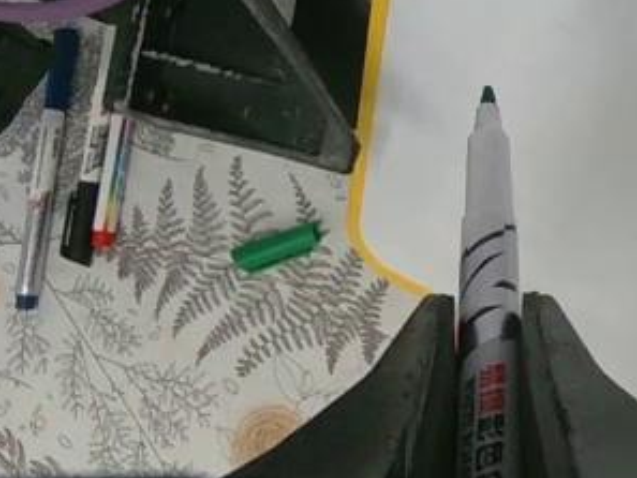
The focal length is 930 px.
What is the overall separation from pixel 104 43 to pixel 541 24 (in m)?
0.272

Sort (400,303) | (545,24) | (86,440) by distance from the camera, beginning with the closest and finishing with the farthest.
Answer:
(545,24)
(400,303)
(86,440)

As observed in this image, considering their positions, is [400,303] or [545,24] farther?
[400,303]

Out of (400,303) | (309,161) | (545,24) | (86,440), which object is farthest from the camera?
(86,440)

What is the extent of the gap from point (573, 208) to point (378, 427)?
0.832 feet

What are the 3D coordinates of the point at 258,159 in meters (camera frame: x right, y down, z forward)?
(-0.027, -0.039, 0.464)

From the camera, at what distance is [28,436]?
493mm

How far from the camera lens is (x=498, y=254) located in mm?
144

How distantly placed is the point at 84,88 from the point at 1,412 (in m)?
0.166

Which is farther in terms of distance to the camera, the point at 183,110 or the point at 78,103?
the point at 78,103

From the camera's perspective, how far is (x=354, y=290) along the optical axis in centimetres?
44.3

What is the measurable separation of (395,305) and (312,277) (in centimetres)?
4.3

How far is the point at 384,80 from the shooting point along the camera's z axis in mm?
343

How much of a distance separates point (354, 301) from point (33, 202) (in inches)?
6.76

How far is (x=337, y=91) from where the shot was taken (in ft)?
1.390

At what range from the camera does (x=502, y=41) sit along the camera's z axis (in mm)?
301

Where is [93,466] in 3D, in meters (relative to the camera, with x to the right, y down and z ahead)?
(-0.105, 0.109, 0.480)

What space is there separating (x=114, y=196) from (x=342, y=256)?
0.119 m

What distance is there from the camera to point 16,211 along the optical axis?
1.657 ft

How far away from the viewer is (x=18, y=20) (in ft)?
1.192

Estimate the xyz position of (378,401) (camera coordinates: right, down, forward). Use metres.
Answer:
(0.007, 0.017, 0.099)

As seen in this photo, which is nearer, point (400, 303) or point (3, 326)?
point (400, 303)

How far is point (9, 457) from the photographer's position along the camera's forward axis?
1.626ft
